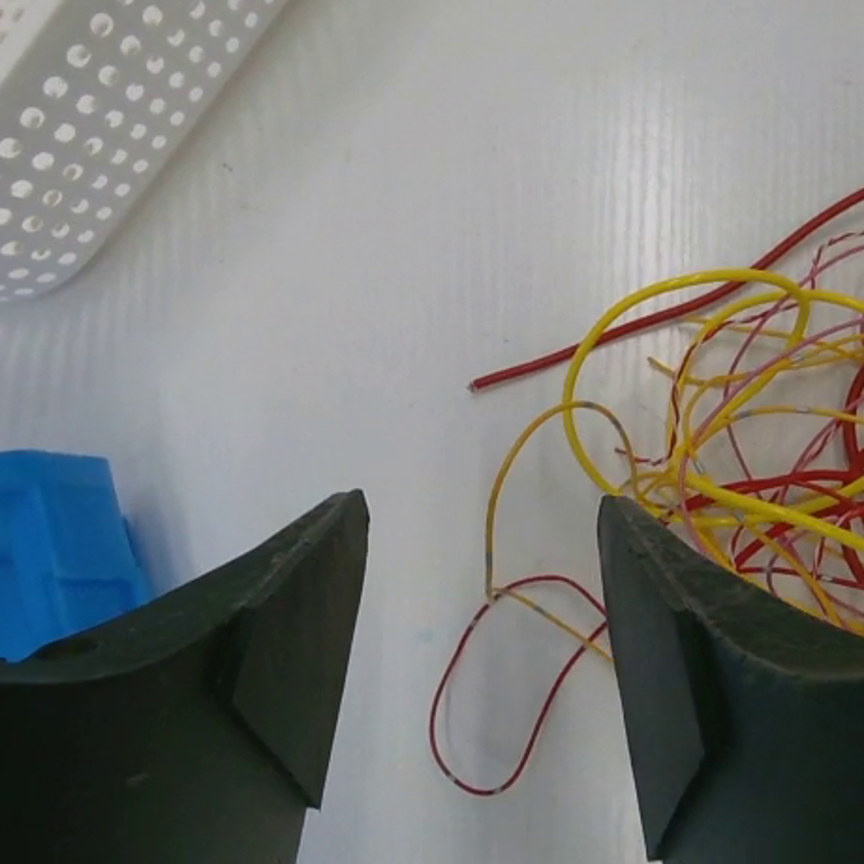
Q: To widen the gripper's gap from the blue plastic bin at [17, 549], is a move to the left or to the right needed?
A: right
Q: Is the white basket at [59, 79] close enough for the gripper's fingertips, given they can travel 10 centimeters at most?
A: no
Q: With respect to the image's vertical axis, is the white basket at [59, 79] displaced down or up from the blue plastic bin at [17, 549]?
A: up
